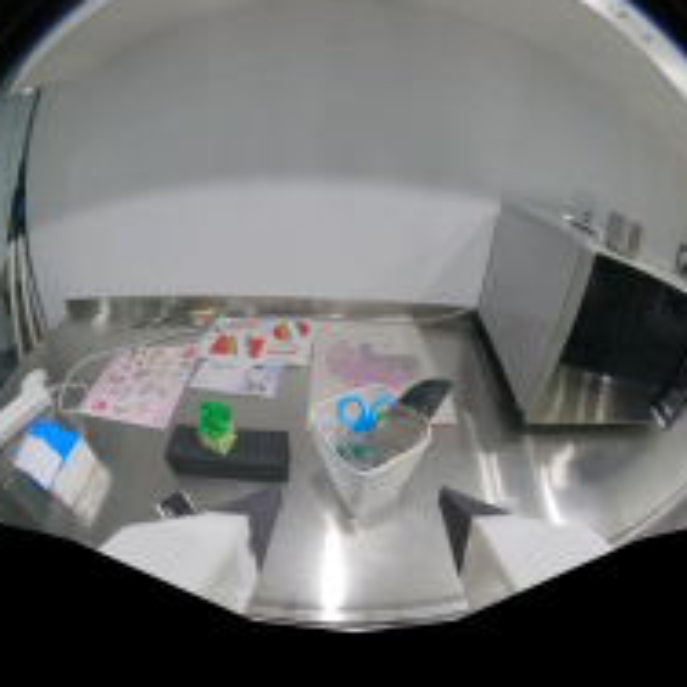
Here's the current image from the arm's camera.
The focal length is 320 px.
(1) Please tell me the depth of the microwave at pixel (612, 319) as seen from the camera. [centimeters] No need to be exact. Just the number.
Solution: 54
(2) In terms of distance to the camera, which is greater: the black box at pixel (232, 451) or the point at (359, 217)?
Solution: point at (359, 217)
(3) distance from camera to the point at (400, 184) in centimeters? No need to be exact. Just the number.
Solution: 57
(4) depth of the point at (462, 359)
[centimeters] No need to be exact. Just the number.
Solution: 59
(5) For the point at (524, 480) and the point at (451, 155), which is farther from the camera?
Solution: point at (451, 155)
